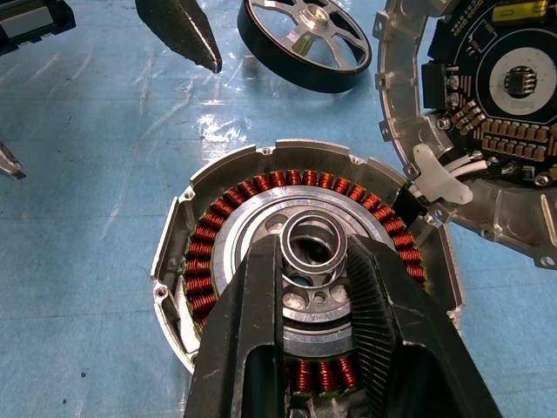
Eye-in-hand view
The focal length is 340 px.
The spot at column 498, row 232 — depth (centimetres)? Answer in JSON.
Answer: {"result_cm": 9.9}
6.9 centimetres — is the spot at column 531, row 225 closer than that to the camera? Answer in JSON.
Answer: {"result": false}
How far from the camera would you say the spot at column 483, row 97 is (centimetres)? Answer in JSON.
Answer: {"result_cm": 9.3}
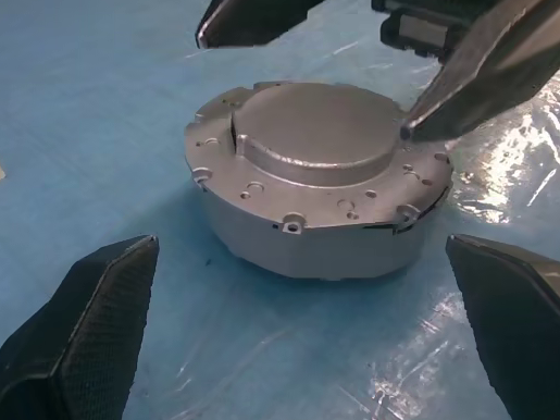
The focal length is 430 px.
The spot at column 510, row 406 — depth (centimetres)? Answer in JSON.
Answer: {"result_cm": 7.9}
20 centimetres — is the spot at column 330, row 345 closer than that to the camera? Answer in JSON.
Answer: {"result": true}
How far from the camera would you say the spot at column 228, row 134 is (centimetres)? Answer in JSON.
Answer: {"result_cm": 15.1}
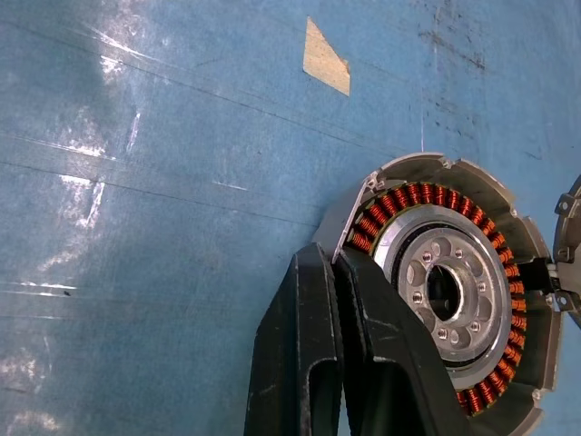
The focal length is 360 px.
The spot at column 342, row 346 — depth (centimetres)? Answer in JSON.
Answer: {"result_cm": 6.3}
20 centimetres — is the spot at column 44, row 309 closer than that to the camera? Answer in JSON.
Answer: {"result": true}
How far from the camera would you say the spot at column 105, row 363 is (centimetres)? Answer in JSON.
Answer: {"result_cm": 9.2}
